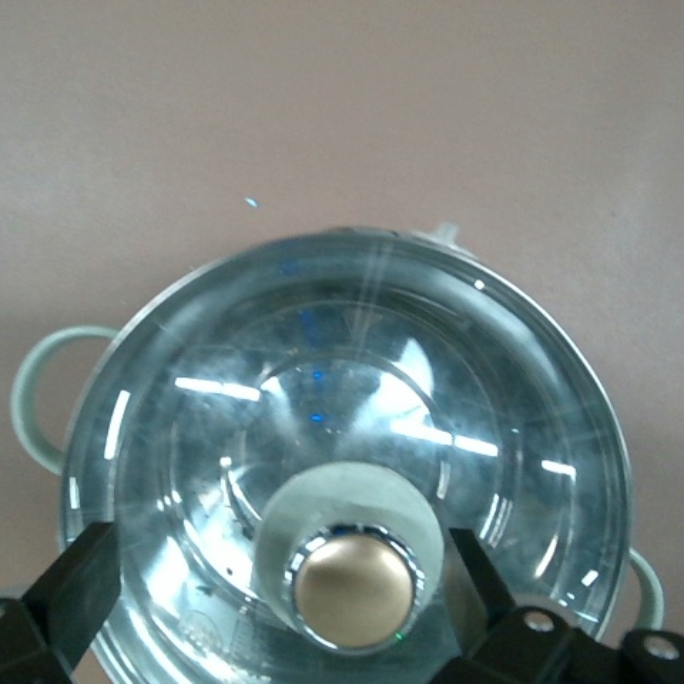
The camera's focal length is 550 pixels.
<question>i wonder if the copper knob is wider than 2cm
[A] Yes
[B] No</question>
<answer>[A]</answer>
